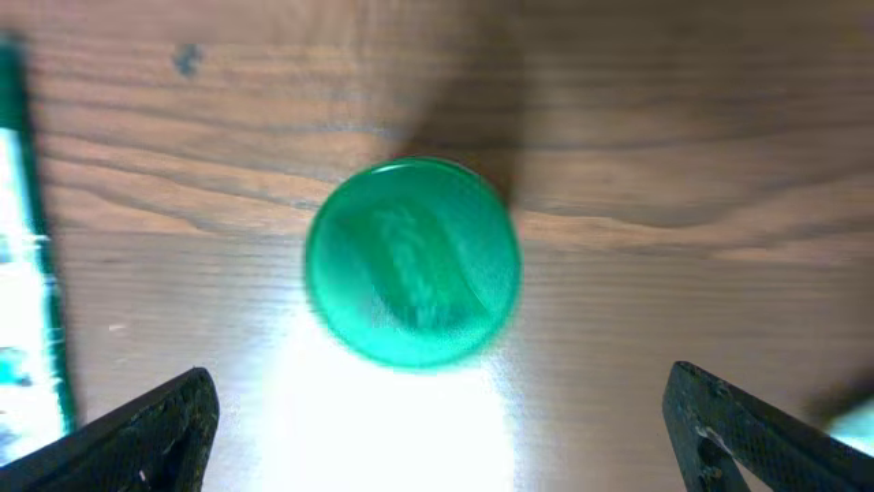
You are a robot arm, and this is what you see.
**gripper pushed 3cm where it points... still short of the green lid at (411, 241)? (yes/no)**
yes

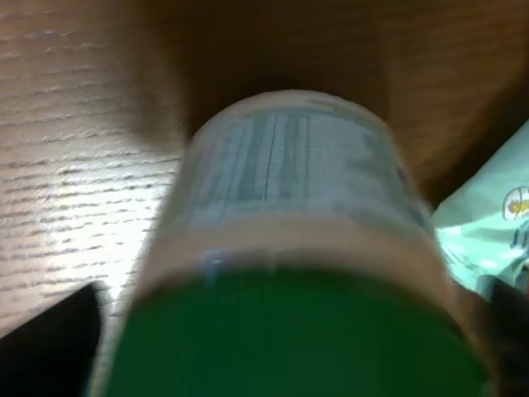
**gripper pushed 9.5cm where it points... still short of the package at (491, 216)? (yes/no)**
no

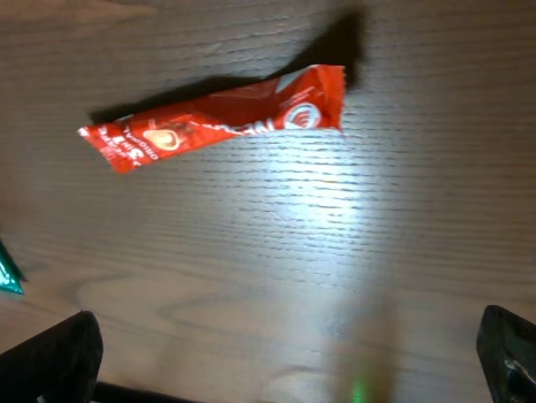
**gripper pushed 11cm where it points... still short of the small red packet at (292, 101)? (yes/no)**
no

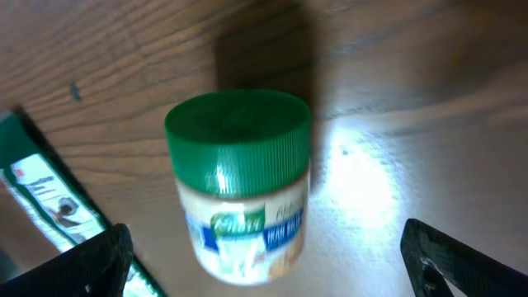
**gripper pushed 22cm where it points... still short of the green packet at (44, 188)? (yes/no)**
no

